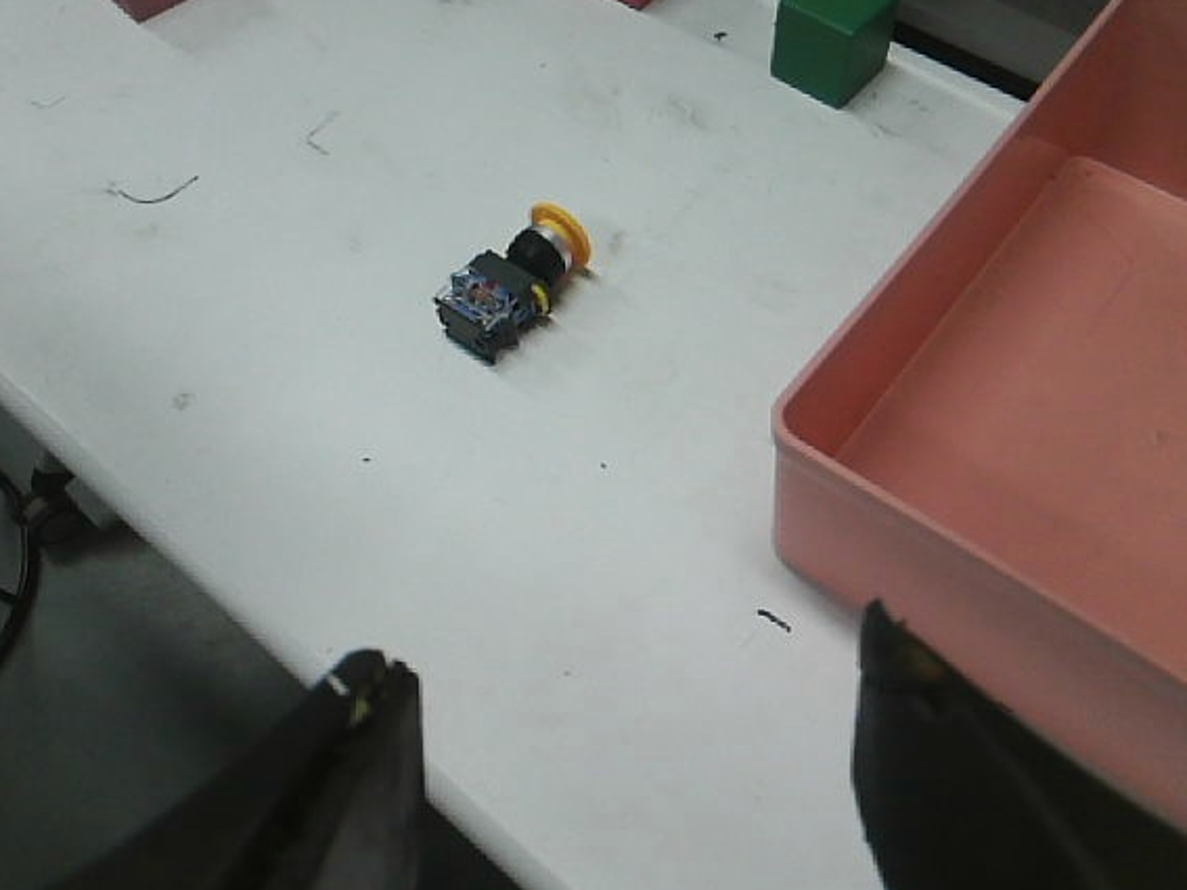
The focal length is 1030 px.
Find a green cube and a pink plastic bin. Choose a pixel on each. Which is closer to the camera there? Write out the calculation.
Green cube: at (834, 21), depth ≈ 54.1 cm
Pink plastic bin: at (1033, 445), depth ≈ 45.6 cm
Compare the depths: 45.6 < 54.1
Closer to the camera: pink plastic bin
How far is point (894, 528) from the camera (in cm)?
34.4
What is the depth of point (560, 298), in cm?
51.2
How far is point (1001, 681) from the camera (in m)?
0.380
